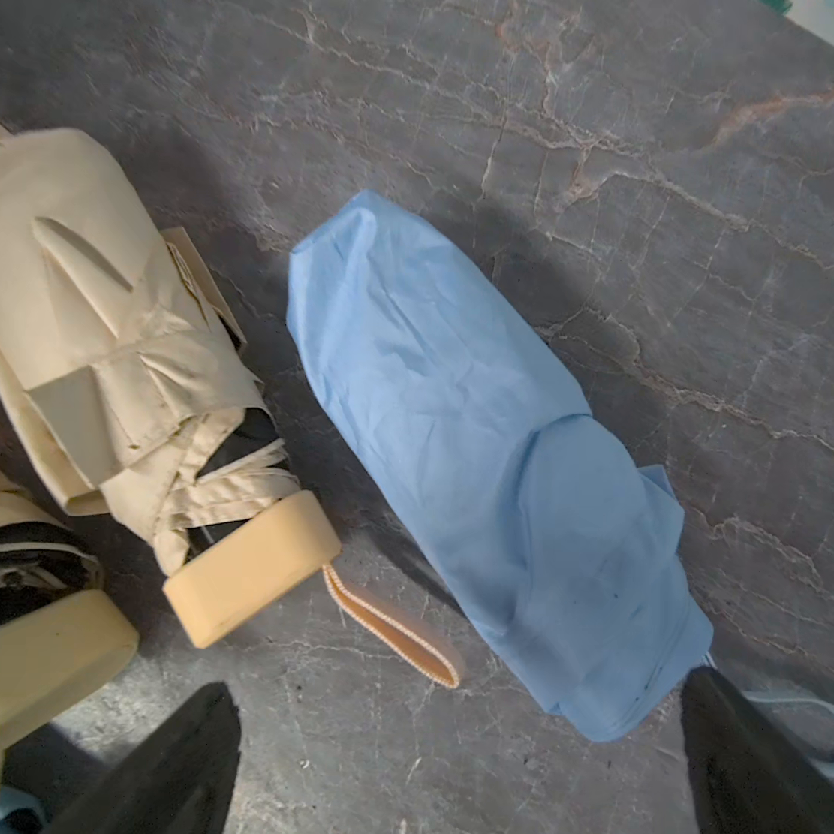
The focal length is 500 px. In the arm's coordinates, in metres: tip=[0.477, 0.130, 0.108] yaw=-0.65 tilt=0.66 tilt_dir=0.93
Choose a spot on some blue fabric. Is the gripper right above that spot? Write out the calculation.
Blue fabric: at (531, 511)
Spot straight below the gripper: (450, 633)
Gap right in the picture ≈ 0.023 m
Gap up in the picture ≈ 0.040 m
Picture right, in the arm's axes = (cos(yaw), sin(yaw)) = (cos(-0.65), sin(-0.65)) = (0.796, -0.605)
Picture up, in the arm's axes = (-sin(yaw), cos(yaw)) = (0.605, 0.796)
Move = gap right * picture right + gap up * picture up = 0.023 * (0.796, -0.605) + 0.040 * (0.605, 0.796) = (0.043, 0.018) m
Target = tip + move = (0.477, 0.130) + (0.043, 0.018) = (0.520, 0.148) m
Distance to move = sqrt(0.043^2 + 0.018^2) = 0.047 m
Lined up (within 0.02 m)? 0.047 >= 0.02, so no
